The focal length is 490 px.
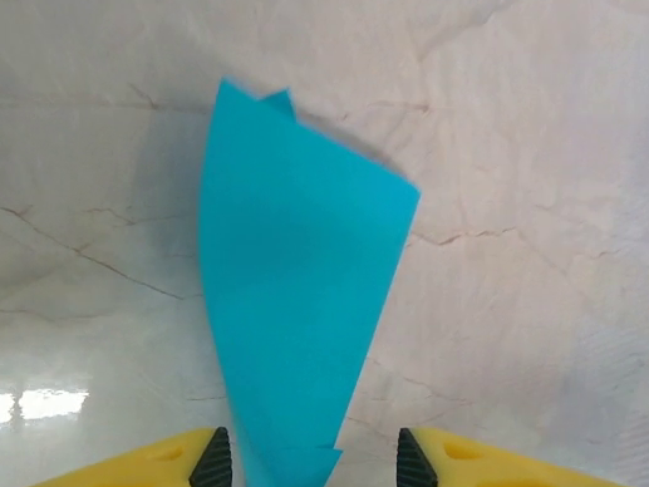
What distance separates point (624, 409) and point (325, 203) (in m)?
0.342

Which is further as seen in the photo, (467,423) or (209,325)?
(467,423)

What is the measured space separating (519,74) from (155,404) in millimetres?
184

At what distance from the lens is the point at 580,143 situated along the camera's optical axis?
9.69 inches

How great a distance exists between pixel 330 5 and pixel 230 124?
4.7 cm

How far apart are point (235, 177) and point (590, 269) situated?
0.761 ft

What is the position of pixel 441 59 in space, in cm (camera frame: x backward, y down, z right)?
(-17.6, -6.4, 4.1)

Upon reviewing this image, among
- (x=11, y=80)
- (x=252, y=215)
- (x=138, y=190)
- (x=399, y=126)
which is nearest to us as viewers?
(x=11, y=80)

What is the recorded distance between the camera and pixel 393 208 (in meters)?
0.175

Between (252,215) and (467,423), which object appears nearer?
(252,215)

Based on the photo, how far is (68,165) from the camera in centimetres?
11.1

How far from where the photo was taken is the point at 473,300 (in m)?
0.220

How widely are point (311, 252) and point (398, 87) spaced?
6.3 cm

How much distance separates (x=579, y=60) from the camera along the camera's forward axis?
0.229 metres

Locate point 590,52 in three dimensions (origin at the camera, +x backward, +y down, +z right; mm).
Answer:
(-233, -88, 122)

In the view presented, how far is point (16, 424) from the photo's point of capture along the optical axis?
11.5 centimetres

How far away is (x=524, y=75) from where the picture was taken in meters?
0.206

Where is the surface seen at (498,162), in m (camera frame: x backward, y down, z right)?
(-0.209, -0.034, 0.073)

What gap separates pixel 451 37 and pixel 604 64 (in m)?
0.113

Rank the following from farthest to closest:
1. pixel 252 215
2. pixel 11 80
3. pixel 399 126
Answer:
pixel 399 126 → pixel 252 215 → pixel 11 80

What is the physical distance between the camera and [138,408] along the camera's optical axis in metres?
0.133

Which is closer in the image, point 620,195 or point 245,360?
point 245,360

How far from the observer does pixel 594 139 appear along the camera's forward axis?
9.99 inches
